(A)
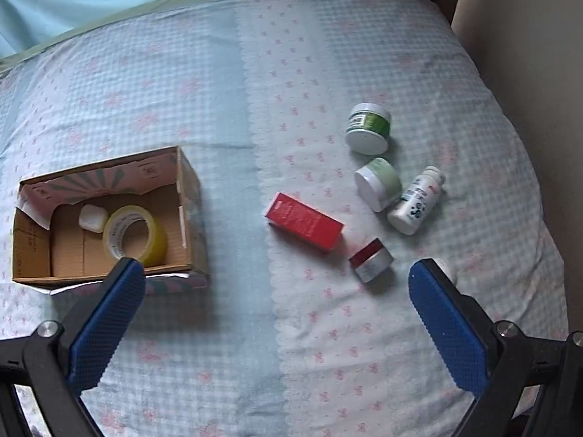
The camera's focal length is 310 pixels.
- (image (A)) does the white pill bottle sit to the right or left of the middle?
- right
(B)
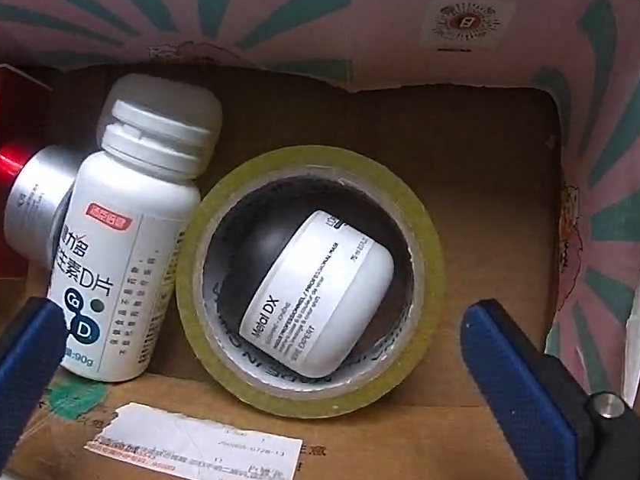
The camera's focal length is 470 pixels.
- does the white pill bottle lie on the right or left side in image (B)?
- left
